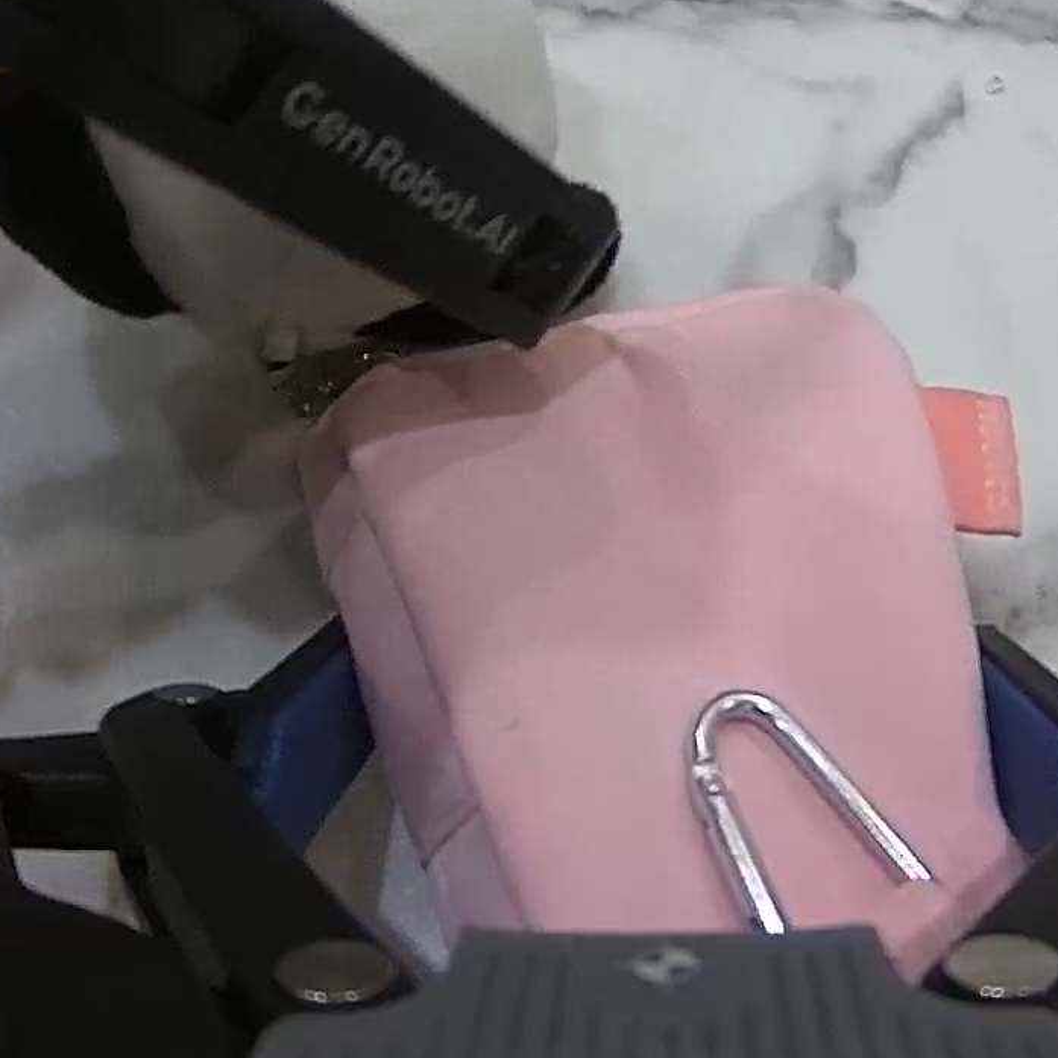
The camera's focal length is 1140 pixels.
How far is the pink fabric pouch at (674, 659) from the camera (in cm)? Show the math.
Actual size ≈ 6.7 cm
Endpoints: (373, 721), (968, 600)
Size in the image = sqrt((968 - 373)^2 + (721 - 600)^2) = 607 px
Depth = focal length * actual size / size in the image = 1140 * 6.7 / 607 = 12.6 cm
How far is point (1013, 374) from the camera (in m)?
0.222
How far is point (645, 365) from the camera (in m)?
0.138
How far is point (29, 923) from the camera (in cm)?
5.5
